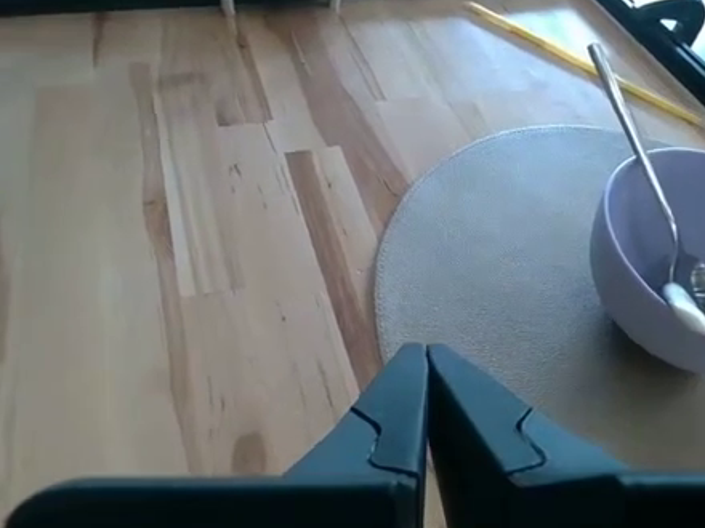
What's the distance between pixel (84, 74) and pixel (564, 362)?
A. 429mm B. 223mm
A. 429mm
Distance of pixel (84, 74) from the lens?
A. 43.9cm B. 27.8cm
A. 43.9cm
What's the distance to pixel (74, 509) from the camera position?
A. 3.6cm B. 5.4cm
A. 3.6cm
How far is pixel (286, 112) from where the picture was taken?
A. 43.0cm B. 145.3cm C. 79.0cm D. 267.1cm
A. 43.0cm
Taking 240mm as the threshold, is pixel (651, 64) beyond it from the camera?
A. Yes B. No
A. Yes
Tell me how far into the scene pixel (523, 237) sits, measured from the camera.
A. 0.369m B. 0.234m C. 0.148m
A. 0.369m
